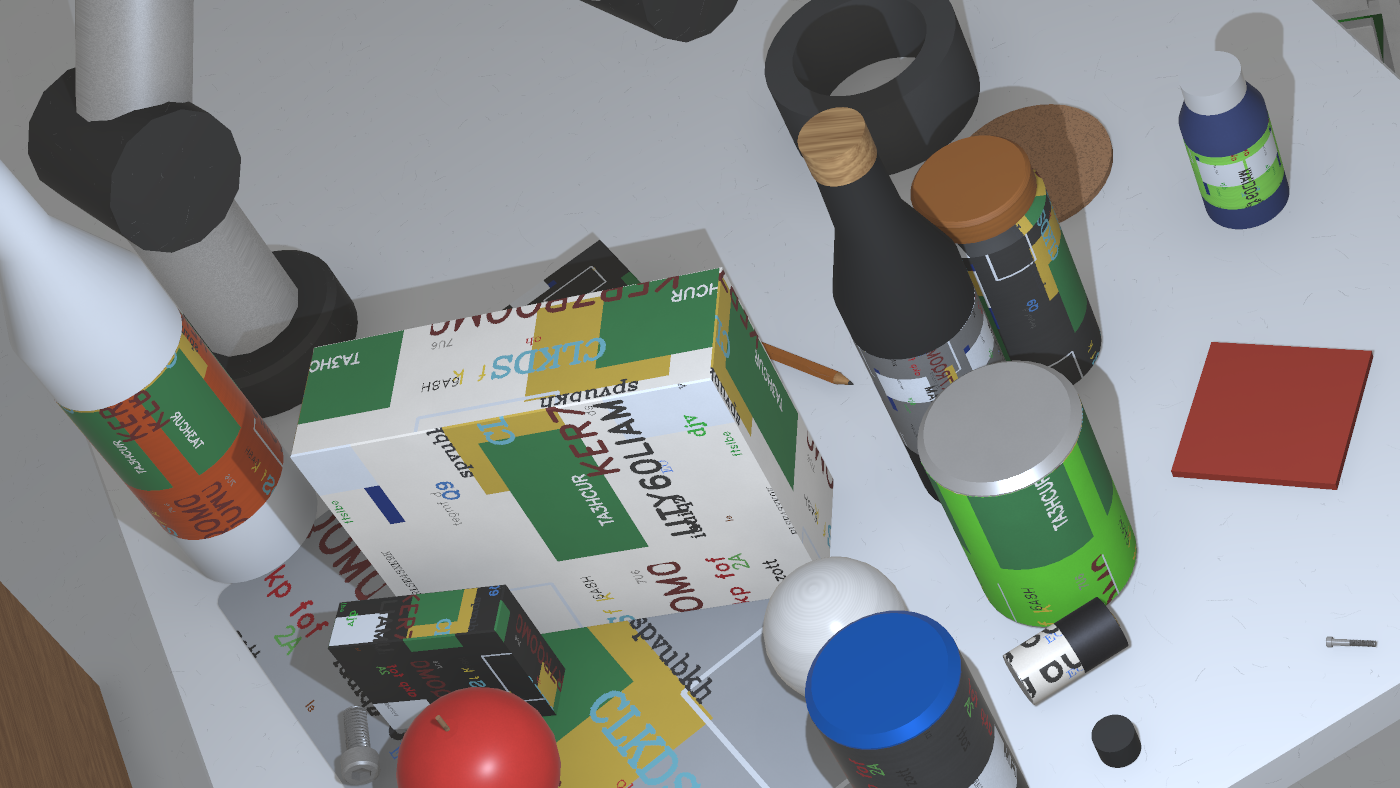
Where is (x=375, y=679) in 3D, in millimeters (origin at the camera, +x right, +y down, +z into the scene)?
(-155, 137, 1276)

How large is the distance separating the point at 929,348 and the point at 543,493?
0.627 feet

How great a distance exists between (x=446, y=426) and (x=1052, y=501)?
10.71 inches

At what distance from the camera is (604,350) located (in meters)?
1.190

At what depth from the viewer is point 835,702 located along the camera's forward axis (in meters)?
1.075

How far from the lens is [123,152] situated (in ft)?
4.424

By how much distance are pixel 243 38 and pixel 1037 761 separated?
816 mm

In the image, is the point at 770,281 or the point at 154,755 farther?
the point at 154,755

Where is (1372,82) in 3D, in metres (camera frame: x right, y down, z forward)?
(0.342, -0.158, 1.354)

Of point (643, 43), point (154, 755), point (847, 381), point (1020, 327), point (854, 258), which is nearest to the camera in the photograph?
point (854, 258)

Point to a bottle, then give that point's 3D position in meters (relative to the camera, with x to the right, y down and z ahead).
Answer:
(1230, 143), at (0.255, -0.120, 1.278)

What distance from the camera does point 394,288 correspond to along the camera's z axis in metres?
1.523

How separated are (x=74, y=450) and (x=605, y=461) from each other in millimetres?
1783

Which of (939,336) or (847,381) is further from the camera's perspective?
(847,381)

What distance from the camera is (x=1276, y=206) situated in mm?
1317

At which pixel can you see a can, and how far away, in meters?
(1027, 491), 1.135 meters

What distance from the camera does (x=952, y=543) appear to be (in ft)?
4.147

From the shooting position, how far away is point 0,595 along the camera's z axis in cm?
247.6

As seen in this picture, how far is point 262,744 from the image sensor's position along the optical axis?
4.394 feet
